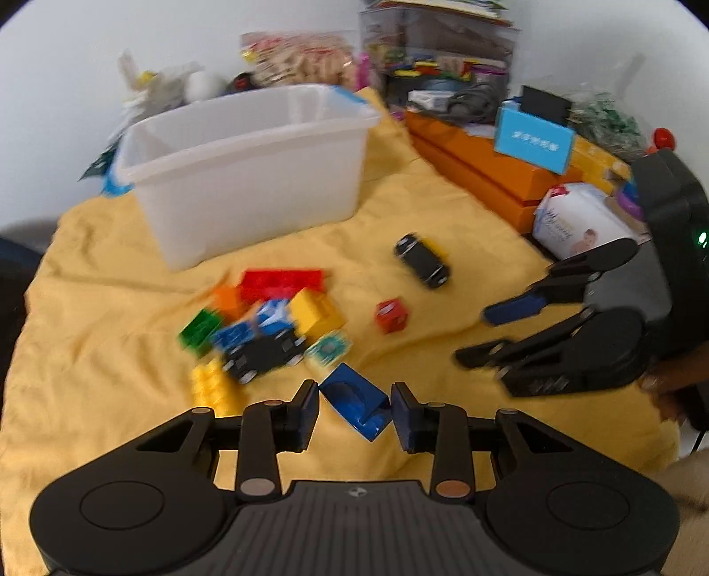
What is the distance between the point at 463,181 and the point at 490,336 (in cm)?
30.2

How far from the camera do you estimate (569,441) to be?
0.070 metres

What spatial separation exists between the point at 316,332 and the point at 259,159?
17.4 centimetres

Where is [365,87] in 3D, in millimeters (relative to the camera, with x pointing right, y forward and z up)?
(20, 513, 426)

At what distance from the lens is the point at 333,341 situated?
258 mm

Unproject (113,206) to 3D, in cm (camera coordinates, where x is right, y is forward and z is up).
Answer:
(-37.2, 38.8, 16.8)

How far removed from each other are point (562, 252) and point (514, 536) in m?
0.426

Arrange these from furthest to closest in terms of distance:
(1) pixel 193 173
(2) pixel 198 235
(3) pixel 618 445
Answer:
(2) pixel 198 235
(1) pixel 193 173
(3) pixel 618 445

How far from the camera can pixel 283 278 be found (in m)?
0.295

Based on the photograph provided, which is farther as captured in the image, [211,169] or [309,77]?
[309,77]

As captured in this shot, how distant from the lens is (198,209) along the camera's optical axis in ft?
0.955

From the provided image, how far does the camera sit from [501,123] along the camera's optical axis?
0.337m

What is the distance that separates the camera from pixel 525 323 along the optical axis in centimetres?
28.3

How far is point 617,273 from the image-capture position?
15.9cm

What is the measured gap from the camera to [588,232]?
12.57 inches

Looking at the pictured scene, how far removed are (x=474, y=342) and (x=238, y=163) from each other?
270 millimetres

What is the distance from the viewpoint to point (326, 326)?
26.2cm

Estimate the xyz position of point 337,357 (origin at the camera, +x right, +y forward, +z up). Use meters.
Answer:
(-0.013, 0.249, -0.032)

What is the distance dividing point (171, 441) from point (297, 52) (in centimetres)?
73.3

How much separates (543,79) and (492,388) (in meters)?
0.716

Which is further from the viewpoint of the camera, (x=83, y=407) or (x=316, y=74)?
(x=316, y=74)

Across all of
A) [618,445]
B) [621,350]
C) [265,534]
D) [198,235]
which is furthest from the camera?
[198,235]

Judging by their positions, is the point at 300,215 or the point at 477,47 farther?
the point at 477,47
